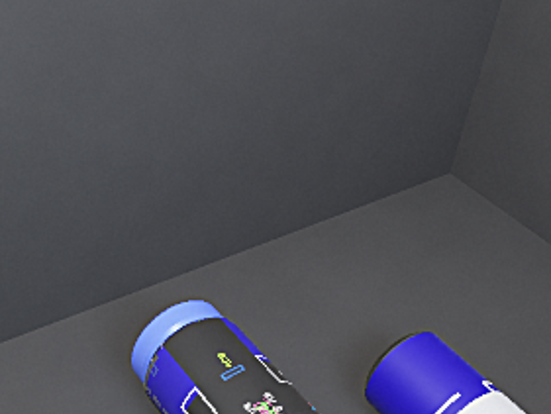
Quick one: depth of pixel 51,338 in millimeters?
Roughly 542 millimeters.
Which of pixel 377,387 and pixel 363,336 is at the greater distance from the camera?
Pixel 363,336, it's more distant.
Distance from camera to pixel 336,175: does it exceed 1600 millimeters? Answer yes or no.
No.
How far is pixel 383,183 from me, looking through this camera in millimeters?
Roughly 689 millimeters from the viewpoint.
